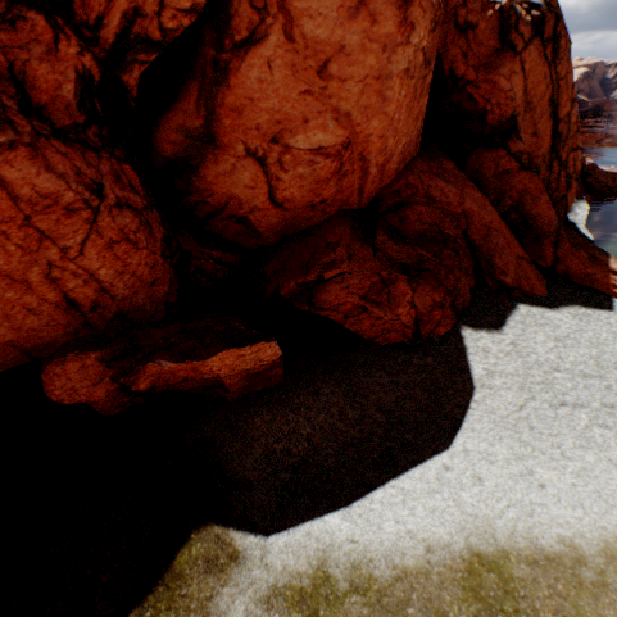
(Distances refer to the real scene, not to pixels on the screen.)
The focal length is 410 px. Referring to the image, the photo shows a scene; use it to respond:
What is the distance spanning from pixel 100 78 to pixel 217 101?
403 centimetres

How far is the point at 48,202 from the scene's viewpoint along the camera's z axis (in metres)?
10.9

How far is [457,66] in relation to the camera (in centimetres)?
2038

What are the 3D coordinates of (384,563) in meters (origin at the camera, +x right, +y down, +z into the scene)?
(1.57, 5.46, 9.06)

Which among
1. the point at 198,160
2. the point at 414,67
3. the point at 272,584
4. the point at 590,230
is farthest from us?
the point at 590,230

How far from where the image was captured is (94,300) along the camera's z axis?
1227 centimetres

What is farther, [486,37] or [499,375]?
[486,37]

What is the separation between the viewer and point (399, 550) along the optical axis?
9276 millimetres

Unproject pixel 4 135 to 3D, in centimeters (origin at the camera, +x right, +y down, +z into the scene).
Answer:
(-825, -469, 1036)

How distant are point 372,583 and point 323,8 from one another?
17398 millimetres

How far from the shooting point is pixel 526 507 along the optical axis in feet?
33.7

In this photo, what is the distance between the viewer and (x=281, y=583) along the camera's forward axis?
8.50 meters

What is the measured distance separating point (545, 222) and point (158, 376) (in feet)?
66.6

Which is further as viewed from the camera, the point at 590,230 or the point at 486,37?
the point at 590,230

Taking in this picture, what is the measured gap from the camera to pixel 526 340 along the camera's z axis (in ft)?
50.6

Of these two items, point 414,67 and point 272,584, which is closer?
point 272,584

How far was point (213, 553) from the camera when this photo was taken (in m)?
8.55

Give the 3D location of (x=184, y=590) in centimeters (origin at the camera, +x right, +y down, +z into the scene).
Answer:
(-250, 559, 805)

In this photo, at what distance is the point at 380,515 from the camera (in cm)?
994

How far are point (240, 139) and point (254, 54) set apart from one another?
113 inches

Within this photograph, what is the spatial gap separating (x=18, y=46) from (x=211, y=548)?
14225mm

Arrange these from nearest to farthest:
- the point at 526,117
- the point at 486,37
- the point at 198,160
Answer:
the point at 198,160 < the point at 486,37 < the point at 526,117

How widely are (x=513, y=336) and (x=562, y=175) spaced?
1881cm
